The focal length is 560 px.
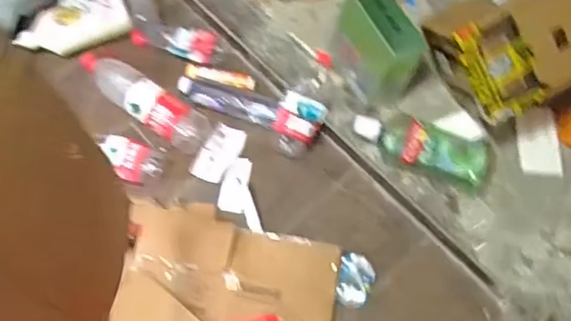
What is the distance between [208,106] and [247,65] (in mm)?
133

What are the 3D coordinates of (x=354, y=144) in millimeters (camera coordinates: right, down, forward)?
(143, -34, 1157)

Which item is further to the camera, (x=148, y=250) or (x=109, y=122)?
(x=109, y=122)

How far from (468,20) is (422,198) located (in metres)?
0.338

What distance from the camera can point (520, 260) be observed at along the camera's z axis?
3.388ft

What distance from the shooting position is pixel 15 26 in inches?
47.14

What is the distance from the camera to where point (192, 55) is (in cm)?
121.4

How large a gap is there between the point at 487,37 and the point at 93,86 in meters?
0.805

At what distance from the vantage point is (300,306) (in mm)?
1040

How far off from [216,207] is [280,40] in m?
0.401

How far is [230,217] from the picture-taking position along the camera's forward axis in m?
1.107

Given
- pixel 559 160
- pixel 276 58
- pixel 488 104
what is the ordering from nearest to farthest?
pixel 488 104 < pixel 559 160 < pixel 276 58

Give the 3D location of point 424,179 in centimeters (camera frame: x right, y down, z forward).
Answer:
(26.5, 3.6, 106.6)

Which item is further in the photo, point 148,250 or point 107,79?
point 107,79

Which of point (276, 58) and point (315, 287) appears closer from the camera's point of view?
point (315, 287)

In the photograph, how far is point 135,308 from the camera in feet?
3.234

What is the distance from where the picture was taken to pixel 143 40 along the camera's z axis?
1235mm

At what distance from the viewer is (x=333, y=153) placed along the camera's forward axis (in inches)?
45.59

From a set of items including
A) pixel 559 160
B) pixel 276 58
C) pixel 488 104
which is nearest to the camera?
pixel 488 104

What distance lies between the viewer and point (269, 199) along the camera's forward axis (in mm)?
1147

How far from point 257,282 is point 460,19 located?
59.5cm

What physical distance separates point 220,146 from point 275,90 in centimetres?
17.4

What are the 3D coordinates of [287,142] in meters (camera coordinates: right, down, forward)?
(0.004, -0.037, 1.137)
